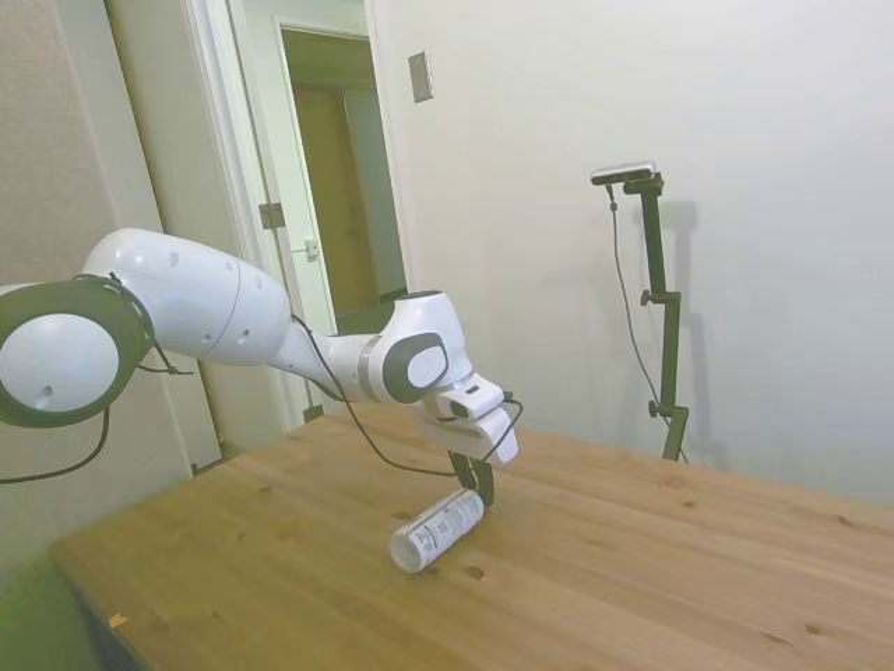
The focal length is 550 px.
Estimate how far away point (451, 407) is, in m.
0.77
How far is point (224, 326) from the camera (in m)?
0.52
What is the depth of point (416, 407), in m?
0.88
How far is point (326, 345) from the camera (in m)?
0.75
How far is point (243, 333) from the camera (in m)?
0.53
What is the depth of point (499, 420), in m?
0.76
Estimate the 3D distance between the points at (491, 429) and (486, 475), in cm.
12.0
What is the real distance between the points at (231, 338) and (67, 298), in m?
0.16
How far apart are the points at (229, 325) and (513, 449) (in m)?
0.42
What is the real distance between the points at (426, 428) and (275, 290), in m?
0.40
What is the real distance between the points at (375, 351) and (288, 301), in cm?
15.2
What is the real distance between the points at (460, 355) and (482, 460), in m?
0.16
